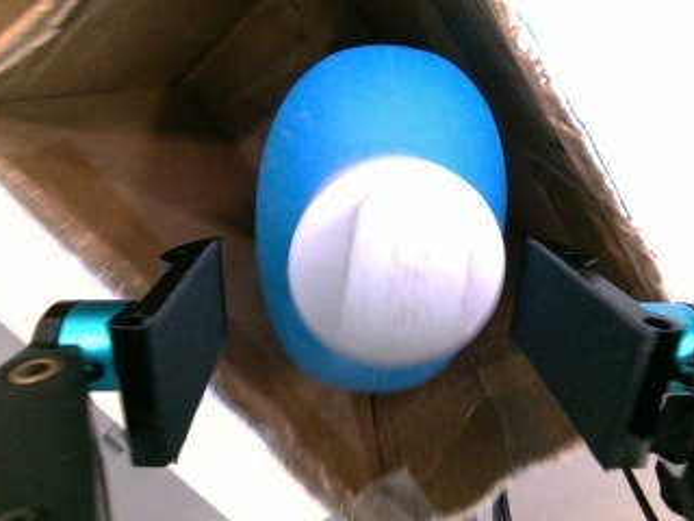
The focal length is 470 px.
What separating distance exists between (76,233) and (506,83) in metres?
0.100

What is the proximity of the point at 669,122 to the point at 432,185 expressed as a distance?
24.6 centimetres

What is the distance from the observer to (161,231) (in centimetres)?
13.0

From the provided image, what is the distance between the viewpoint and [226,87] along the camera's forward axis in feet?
0.795

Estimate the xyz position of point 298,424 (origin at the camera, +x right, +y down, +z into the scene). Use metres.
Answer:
(-0.015, 0.048, 0.138)

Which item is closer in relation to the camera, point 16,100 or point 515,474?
point 16,100

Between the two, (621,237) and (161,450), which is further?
(621,237)

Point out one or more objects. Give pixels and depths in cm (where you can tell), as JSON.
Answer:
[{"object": "white cap", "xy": [395, 261]}, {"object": "bottle", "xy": [380, 142], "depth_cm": 9.7}]

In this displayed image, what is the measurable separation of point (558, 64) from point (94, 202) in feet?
0.760

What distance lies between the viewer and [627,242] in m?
0.103

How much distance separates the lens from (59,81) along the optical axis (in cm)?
11.3

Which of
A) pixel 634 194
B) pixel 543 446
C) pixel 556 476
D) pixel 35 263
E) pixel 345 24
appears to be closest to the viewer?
pixel 543 446

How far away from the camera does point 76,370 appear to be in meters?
0.063

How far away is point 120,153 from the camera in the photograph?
0.444 feet

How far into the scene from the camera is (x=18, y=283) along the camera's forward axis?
30.0cm

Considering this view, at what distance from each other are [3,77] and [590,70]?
255mm

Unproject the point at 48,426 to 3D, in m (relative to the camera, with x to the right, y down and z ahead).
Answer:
(-0.035, 0.020, 0.054)

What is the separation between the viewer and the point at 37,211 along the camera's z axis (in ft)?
0.311
